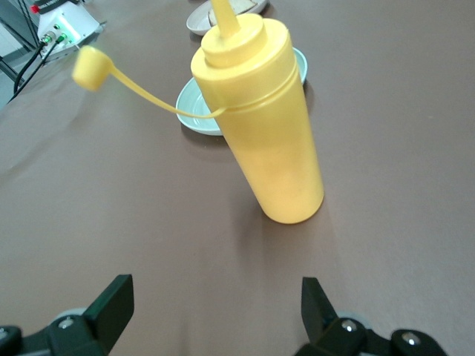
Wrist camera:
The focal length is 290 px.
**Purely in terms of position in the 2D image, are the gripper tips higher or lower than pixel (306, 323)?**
higher

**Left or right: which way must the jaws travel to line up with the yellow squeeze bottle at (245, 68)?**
right

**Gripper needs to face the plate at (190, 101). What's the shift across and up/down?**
63 millimeters left / 147 millimeters up

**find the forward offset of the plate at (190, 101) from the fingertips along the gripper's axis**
307 millimeters

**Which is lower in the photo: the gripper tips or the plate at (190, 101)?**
the gripper tips

